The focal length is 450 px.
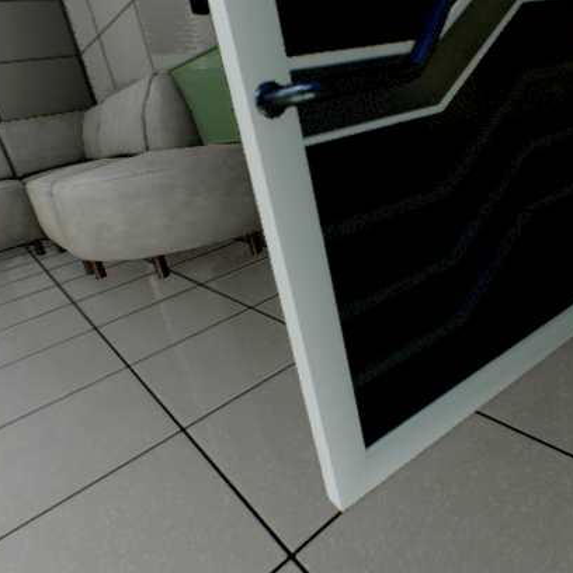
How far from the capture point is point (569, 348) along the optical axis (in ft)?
3.75

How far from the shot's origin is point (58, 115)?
4.28 meters

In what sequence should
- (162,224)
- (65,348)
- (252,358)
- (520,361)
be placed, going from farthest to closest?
(162,224) → (65,348) → (252,358) → (520,361)

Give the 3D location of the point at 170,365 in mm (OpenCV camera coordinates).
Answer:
(-381, 258, 1573)

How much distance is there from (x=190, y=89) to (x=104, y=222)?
1.03 meters

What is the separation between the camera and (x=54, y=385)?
1.64 meters

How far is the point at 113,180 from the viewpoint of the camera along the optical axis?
2.29 m

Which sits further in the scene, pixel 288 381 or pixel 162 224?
pixel 162 224

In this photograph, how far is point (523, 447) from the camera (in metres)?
0.91

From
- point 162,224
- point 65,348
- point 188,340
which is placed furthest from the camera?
point 162,224

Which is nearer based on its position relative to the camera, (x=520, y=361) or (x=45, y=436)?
(x=520, y=361)

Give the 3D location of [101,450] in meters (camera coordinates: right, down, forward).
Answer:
(-0.47, 0.41, 1.24)

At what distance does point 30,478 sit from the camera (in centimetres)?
121

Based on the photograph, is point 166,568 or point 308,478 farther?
point 308,478

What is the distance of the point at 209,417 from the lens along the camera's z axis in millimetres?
1255

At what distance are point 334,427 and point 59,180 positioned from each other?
2.50m

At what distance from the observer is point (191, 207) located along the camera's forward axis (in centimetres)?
229

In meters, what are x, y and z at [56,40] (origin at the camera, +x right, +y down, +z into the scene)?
(-2.15, -2.34, 4.23)

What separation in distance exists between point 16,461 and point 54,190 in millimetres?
1741

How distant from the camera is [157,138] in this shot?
2.77 metres

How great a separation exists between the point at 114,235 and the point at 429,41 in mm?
2099

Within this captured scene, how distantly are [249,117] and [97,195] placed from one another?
1.95 m

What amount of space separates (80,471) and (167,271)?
1446 millimetres
